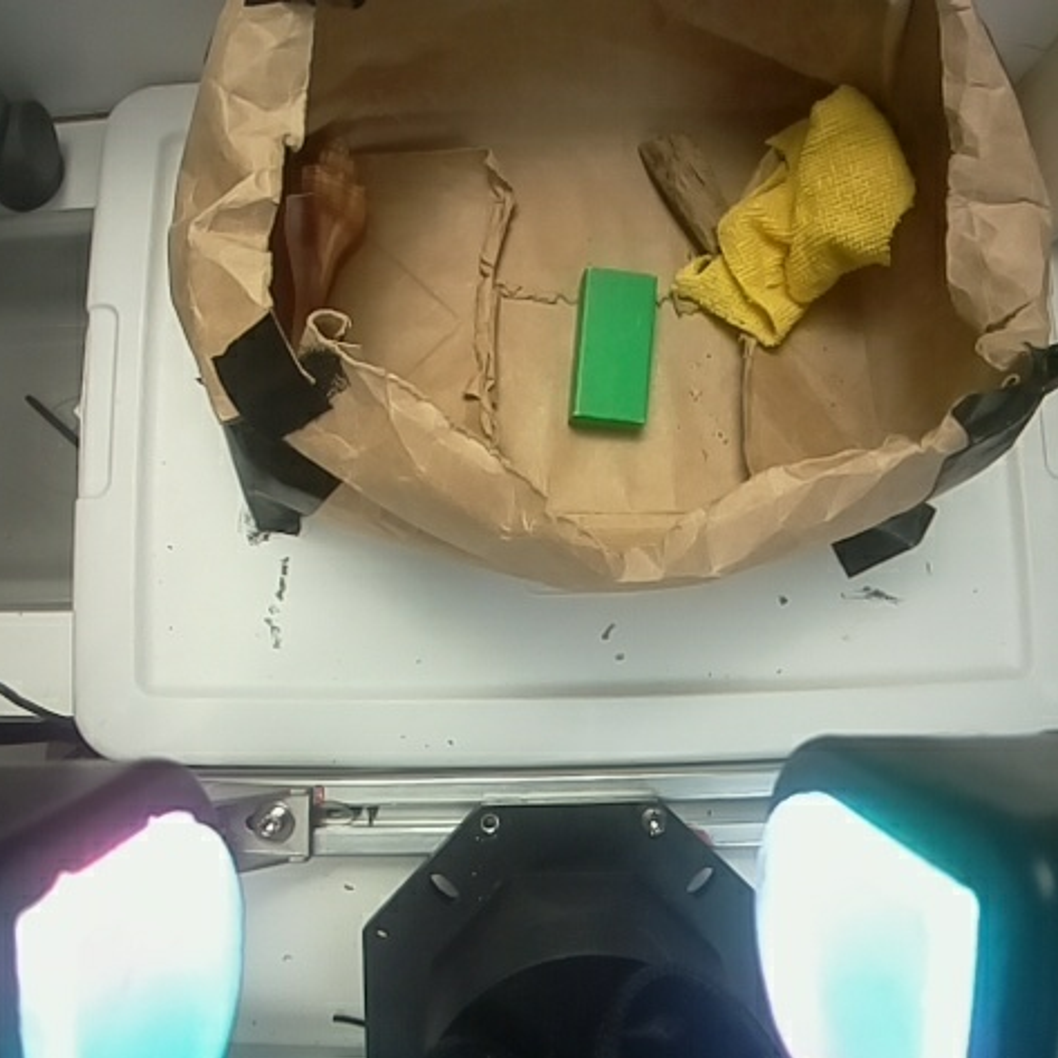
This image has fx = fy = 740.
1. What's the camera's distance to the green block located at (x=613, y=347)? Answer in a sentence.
The picture puts the green block located at (x=613, y=347) at a depth of 283 mm.
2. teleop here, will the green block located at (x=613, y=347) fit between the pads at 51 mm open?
Yes.
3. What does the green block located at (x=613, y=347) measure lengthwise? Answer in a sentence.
The real-world length of the green block located at (x=613, y=347) comes to approximately 62 mm.
